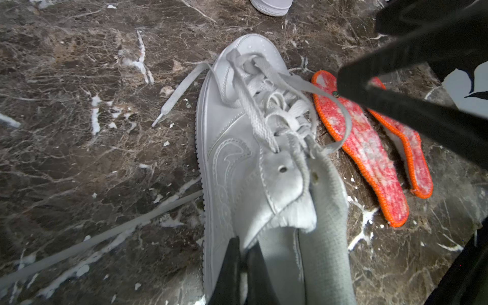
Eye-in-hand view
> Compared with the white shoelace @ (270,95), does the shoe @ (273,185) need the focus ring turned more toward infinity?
no
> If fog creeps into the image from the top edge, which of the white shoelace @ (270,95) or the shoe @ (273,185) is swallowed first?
the white shoelace
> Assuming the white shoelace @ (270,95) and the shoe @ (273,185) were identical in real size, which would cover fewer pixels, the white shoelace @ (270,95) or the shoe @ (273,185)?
the white shoelace
